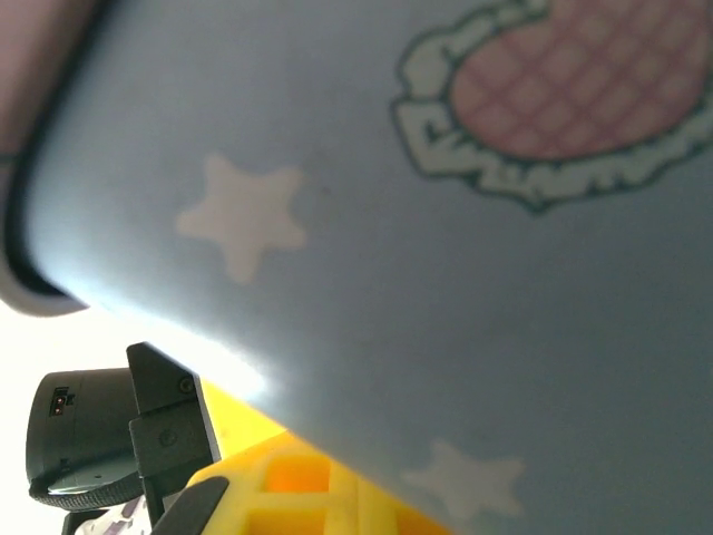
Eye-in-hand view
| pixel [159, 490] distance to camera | 0.15 metres |
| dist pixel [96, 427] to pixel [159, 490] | 0.11 metres |
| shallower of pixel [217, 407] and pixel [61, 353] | pixel [217, 407] |
